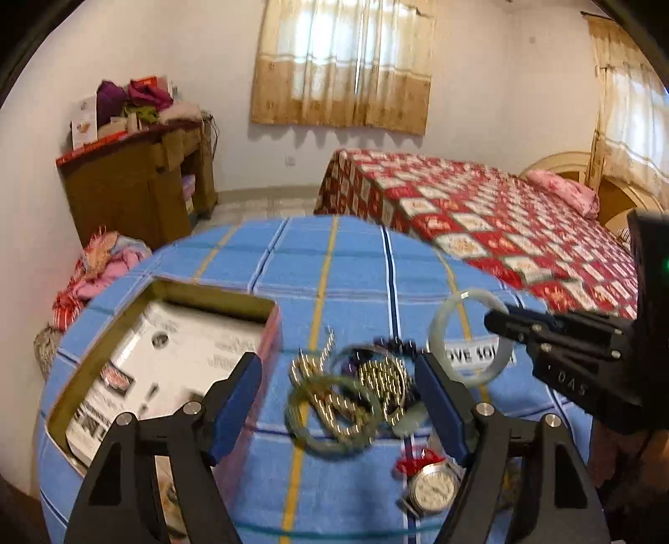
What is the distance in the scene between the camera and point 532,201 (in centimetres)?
95.8

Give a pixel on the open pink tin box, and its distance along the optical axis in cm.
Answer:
[167,360], 19.3 cm

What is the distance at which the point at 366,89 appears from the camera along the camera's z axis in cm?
161.1

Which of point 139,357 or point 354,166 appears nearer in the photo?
point 139,357

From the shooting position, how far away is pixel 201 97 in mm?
1396

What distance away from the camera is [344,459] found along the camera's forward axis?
0.151 meters

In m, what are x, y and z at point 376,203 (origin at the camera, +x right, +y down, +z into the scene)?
(0.120, -0.267, 0.769)

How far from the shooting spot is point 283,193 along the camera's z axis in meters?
2.148

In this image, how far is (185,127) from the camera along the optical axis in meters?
1.049

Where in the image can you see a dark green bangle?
(330, 414)

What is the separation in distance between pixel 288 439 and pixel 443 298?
0.221 m

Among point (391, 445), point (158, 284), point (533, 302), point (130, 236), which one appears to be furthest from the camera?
point (130, 236)

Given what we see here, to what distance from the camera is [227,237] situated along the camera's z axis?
36.1 cm

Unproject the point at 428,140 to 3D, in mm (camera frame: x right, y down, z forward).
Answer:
(853, -1388, 2025)

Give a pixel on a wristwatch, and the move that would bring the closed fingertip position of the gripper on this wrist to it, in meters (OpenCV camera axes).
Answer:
[433, 488], offset (0.063, 0.096, -0.008)

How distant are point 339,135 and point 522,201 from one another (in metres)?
1.603

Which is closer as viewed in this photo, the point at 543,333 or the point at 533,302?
the point at 543,333

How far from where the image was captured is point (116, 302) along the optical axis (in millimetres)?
229

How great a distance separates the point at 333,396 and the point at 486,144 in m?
2.868

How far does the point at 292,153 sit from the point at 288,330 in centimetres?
210.0
